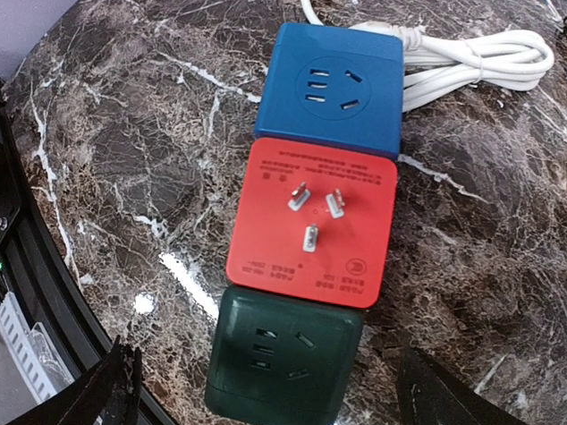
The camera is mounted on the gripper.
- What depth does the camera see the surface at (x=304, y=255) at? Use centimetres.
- 11.3 cm
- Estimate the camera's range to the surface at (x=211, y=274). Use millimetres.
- 181 mm
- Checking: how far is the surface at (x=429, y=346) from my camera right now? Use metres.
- 0.151 m
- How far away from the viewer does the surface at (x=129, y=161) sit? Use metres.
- 0.210 m
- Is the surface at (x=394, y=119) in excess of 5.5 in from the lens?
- No
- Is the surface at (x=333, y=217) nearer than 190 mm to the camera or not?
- Yes
